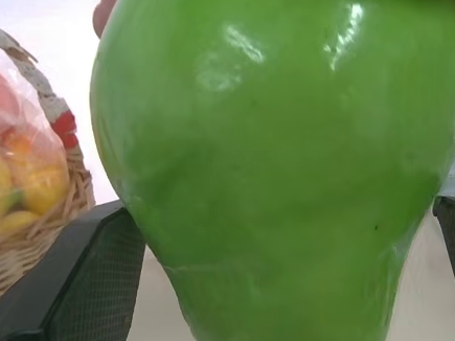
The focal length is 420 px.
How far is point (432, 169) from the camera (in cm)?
6.8
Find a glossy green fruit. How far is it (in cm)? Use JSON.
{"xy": [278, 165], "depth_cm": 6.0}
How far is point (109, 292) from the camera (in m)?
0.075
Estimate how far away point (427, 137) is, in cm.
6.4
